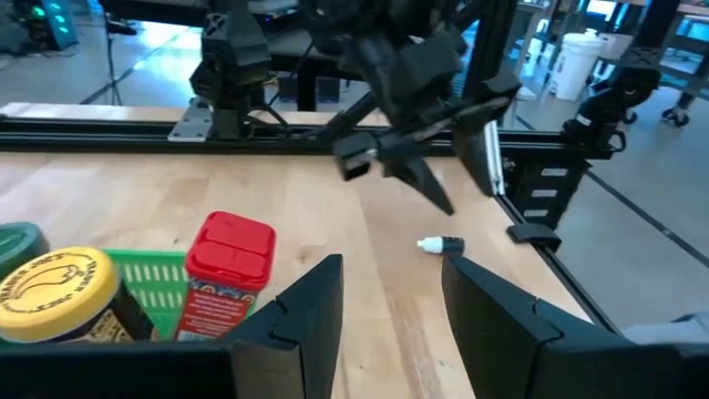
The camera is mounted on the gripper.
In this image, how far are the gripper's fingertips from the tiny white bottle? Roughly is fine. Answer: 276 millimeters
